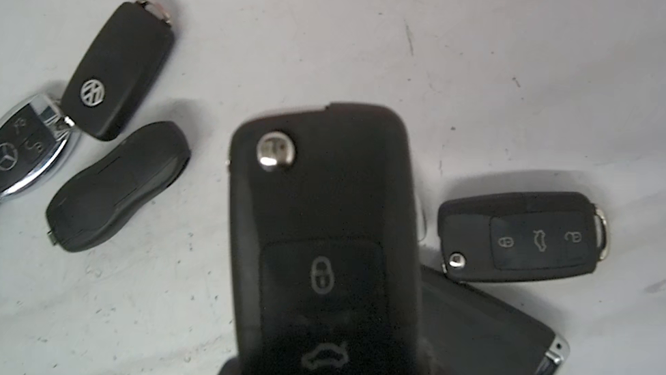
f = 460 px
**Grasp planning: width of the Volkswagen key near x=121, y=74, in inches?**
around 1.4 in

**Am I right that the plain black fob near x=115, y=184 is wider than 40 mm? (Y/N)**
N

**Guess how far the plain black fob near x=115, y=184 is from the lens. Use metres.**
around 0.214 m

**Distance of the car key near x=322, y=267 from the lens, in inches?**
around 3.2 in

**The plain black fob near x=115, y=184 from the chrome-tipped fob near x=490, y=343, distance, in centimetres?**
around 17.8 cm

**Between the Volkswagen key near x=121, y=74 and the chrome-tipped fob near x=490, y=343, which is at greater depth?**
the Volkswagen key

